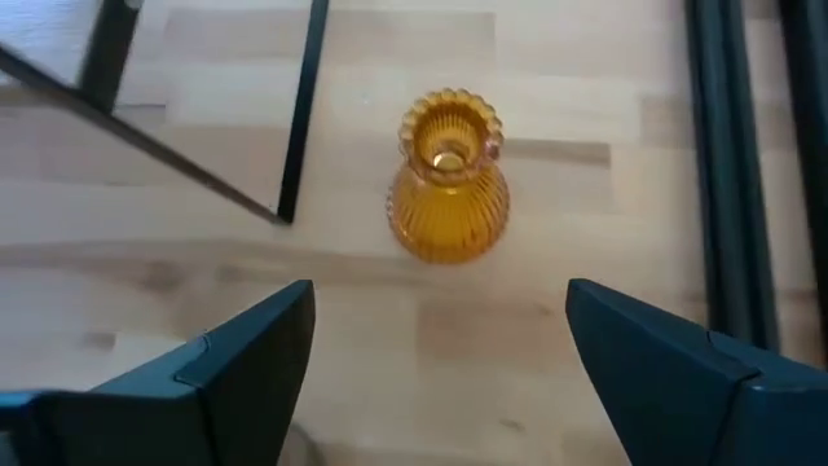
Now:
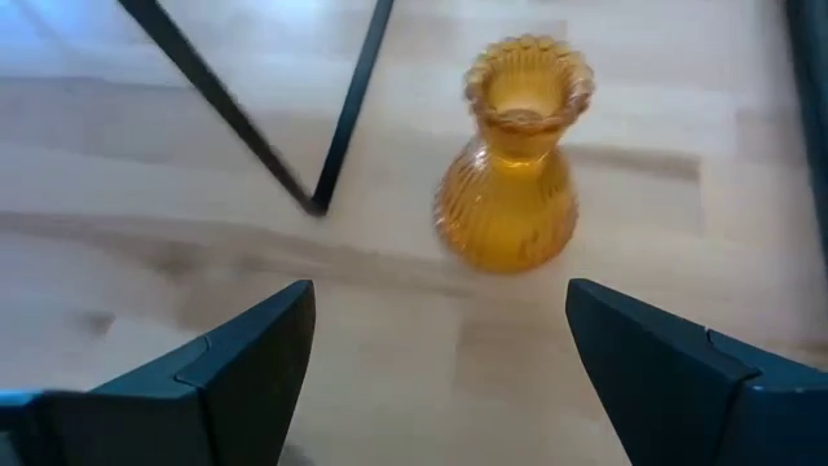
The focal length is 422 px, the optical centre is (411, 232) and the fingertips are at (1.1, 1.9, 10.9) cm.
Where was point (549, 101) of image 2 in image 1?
[471, 145]
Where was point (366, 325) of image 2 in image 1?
[340, 318]
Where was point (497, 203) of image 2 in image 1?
[438, 215]
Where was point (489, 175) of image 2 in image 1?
[429, 197]
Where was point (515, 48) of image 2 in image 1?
[437, 104]
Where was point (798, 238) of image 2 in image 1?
[687, 212]
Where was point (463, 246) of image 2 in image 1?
[415, 245]
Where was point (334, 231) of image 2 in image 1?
[301, 237]
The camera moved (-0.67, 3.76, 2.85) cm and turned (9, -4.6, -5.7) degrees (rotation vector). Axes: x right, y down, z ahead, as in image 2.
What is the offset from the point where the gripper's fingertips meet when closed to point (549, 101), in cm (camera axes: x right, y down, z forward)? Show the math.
In image 1: (471, 145)
Lens distortion: small
Without the rotation = (471, 145) rotated by (-9, 4.6, 5.7) degrees = (510, 220)
Parallax in y = 220 − 101 = 119 px
Pixels from centre = 220 − 232 = -12 px
Depth = (focal length × move down − pixels from centre × move ahead) ÷ parallax = (422 × 3.76 − (-12) × 2.85) ÷ 119 = (1586.72 − (-34.2)) ÷ 119 = 1620.92 ÷ 119 = 13.6 cm
Right of the camera = (x − centre x) × depth ÷ focal length = (549 − 411) × 13.6 ÷ 422 = 4.4 cm
Down from the camera = (y − centre y) × depth ÷ focal length = (101 − 232) × 13.6 ÷ 422 = -4.2 cm
From the fingertips = (right, down, depth) − fingertips = (4.4, -4.2, 13.6) − (1.1, 1.9, 10.9) = (3.3, -6.1, 2.7) cm
If I closed now, would that point be between the fingertips? no
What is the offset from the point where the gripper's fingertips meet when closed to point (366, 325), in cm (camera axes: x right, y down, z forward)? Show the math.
In image 1: (340, 318)
Lens distortion: small
Without the rotation = (340, 318) rotated by (-9, 4.6, 5.7) degrees = (360, 382)
Parallax in y = 382 − 325 = 57 px
Pixels from centre = 382 − 232 = 150 px
Depth = (focal length × move down − pixels from centre × move ahead) ÷ parallax = (422 × 3.76 − 150 × 2.85) ÷ 57 = (1586.72 − 427.5) ÷ 57 = 1159.22 ÷ 57 = 20.3 cm
Right of the camera = (x − centre x) × depth ÷ focal length = (366 − 411) × 20.3 ÷ 422 = -2.2 cm
Down from the camera = (y − centre y) × depth ÷ focal length = (325 − 232) × 20.3 ÷ 422 = 4.5 cm
From the fingertips = (right, down, depth) − fingertips = (-2.2, 4.5, 20.3) − (1.1, 1.9, 10.9) = (-3.3, 2.6, 9.4) cm
If I closed now, would that point be between the fingertips? no
